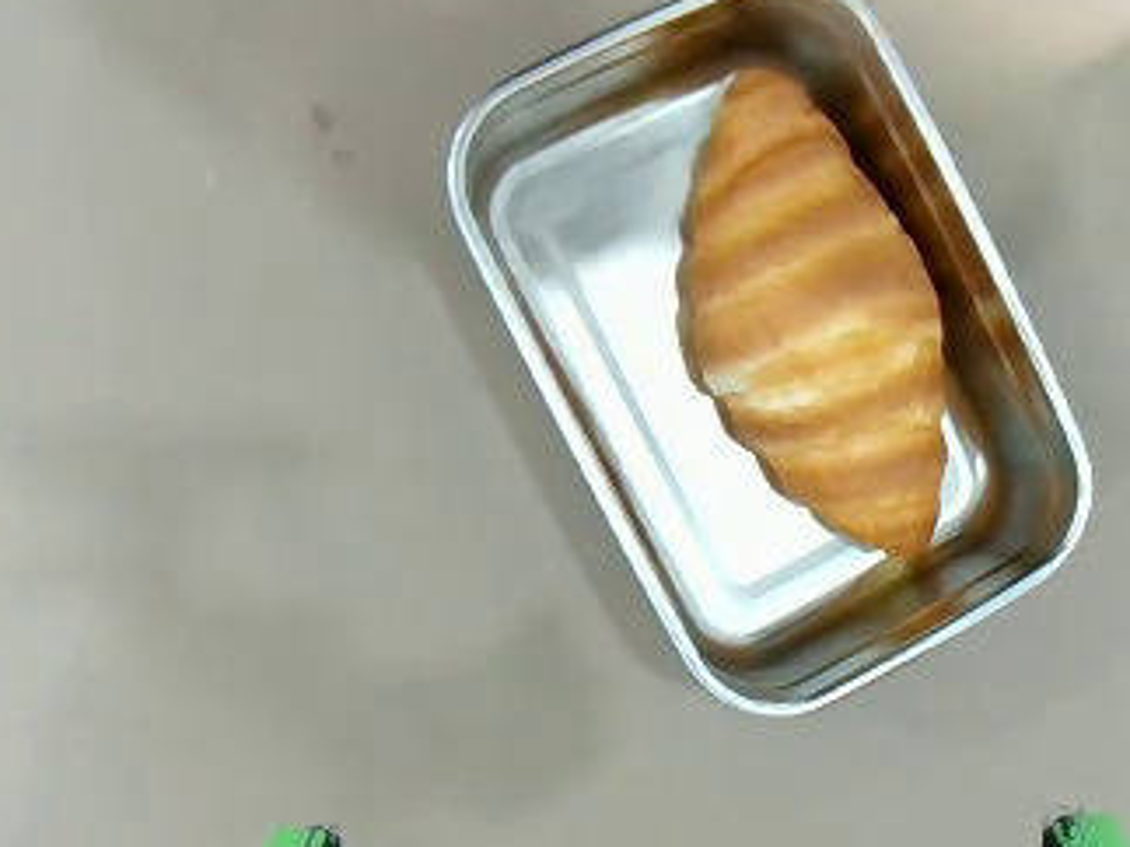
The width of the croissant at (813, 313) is 71 millimeters.
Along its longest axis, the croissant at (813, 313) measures 117 millimeters.
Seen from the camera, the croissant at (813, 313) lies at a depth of 339 millimeters.
